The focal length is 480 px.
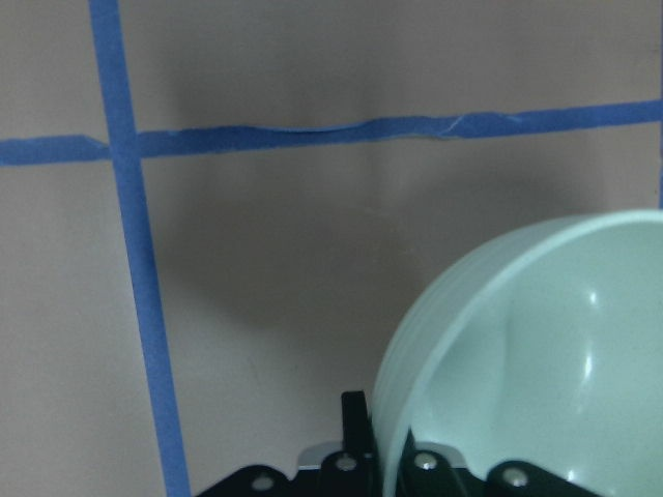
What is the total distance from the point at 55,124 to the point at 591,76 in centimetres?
22.3

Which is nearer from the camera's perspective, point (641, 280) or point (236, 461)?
point (641, 280)

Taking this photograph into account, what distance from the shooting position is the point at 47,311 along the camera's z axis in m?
0.188

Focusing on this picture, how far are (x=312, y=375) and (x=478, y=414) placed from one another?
71mm

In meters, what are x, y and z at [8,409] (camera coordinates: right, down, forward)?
(-0.130, 0.064, 0.192)

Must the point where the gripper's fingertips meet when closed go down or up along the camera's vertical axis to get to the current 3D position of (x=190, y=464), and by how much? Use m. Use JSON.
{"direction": "down", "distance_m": 0.036}

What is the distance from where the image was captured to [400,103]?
0.657ft

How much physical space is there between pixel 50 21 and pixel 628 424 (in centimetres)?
25.6

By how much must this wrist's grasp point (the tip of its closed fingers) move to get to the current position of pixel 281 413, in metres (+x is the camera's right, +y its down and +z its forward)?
(-0.036, 0.015, 0.052)

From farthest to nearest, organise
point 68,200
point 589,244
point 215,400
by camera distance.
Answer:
point 215,400, point 68,200, point 589,244

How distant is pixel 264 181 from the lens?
0.196 metres

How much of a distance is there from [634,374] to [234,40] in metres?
0.195

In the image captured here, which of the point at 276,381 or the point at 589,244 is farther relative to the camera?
the point at 276,381

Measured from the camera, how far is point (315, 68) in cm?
19.2

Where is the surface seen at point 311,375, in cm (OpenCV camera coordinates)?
(-1.0, 5.5, 21.2)

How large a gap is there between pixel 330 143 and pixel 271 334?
8.5 centimetres

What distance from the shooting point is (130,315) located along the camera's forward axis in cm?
19.4

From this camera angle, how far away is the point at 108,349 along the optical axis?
0.640 feet

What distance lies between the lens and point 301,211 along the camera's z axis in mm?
200

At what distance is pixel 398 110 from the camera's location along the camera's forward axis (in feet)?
0.658

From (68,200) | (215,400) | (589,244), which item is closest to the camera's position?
(589,244)

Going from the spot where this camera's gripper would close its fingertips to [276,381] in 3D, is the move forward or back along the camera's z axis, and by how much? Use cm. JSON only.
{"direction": "forward", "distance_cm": 5.0}

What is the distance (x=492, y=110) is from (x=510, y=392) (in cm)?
11.8

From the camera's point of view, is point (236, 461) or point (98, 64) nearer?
point (98, 64)

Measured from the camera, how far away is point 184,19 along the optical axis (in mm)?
180

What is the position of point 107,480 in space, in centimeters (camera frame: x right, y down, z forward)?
(-9.6, 9.8, 20.3)

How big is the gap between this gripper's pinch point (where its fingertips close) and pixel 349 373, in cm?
5.4
